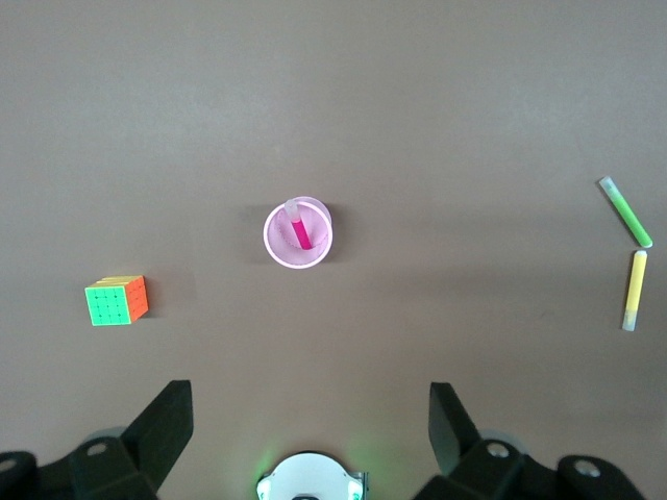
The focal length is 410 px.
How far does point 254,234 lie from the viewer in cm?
62.7

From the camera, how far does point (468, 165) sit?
0.600 meters

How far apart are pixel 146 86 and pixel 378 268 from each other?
43.5cm

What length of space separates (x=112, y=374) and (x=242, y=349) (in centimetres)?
23.2

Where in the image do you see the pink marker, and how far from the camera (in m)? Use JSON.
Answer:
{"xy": [301, 232], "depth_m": 0.570}

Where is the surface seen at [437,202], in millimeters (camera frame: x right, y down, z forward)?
(153, -79, 613)

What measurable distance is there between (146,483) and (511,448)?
3.48 inches

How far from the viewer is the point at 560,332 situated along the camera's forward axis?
0.661 m

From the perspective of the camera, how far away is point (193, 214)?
0.621 m

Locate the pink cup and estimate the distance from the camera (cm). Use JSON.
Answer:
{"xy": [275, 245], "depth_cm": 56.1}

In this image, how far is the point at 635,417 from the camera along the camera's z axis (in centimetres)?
69.4

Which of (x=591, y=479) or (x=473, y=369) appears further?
(x=473, y=369)

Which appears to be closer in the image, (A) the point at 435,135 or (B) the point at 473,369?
(A) the point at 435,135

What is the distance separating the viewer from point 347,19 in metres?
0.556

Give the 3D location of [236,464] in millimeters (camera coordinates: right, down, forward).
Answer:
(-181, 379, 724)

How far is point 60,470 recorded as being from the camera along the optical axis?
0.337 ft

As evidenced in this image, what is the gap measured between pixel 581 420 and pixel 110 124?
2.965ft

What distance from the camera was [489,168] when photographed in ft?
1.972
